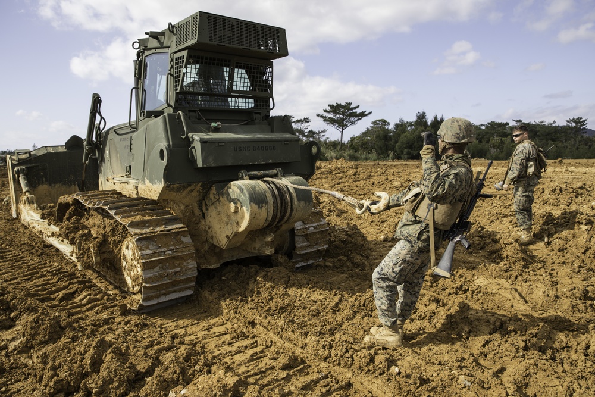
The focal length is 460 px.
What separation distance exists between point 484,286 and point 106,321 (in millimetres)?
4145

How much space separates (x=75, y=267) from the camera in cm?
607

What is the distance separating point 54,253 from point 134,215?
3.05 meters

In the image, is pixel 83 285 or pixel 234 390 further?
pixel 83 285

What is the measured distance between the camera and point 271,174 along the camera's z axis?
16.9 feet

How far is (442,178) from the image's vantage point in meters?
3.60

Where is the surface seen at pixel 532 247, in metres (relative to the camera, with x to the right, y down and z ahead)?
(3.64, 0.75, 7.11)

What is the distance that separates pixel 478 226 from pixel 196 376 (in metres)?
6.25

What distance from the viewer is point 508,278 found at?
5.71m

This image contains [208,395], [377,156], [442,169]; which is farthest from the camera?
[377,156]

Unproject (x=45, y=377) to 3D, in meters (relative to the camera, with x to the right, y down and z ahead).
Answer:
(-1.87, 1.33, 3.41)

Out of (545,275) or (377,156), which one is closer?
(545,275)

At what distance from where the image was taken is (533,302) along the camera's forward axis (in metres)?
5.06

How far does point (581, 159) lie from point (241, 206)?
21.1 meters

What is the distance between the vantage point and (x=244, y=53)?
18.4 ft

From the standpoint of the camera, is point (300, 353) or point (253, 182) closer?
point (300, 353)

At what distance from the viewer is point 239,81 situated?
5.77 m

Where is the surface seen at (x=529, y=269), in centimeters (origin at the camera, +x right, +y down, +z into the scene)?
(302, 93, 598)

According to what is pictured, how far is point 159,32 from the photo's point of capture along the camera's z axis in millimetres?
5574

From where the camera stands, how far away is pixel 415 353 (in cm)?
376

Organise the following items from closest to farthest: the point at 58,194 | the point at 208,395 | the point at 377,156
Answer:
1. the point at 208,395
2. the point at 58,194
3. the point at 377,156

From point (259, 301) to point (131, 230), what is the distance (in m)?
1.45

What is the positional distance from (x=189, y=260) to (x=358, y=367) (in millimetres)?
2043
